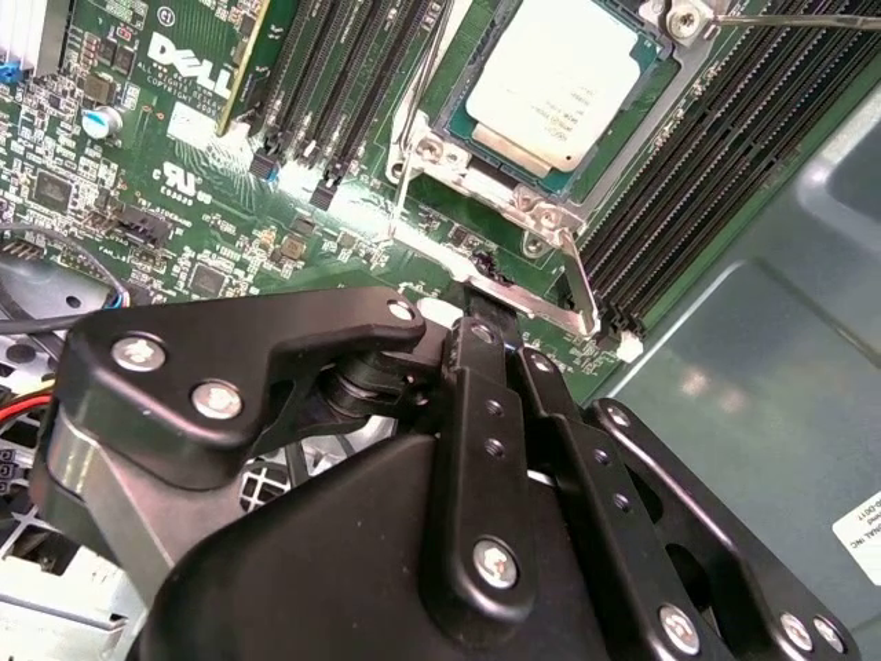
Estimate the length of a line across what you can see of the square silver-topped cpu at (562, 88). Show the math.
Actual size ≈ 4.3 cm
Opposite edges: (495, 47), (612, 120)
Size in pixels = sqrt((612 - 495)^2 + (120 - 47)^2) = 138 px
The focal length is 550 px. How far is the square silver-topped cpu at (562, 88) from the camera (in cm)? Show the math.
Distance = focal length * actual size / size in pixels = 550 * 4.3 / 138 = 17.1 cm
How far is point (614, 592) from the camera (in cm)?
7.0
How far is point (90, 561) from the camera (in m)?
0.191
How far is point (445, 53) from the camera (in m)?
0.166
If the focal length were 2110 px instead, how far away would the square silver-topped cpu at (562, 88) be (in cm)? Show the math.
Distance = focal length * actual size / size in pixels = 2110 * 4.3 / 138 = 65.7 cm
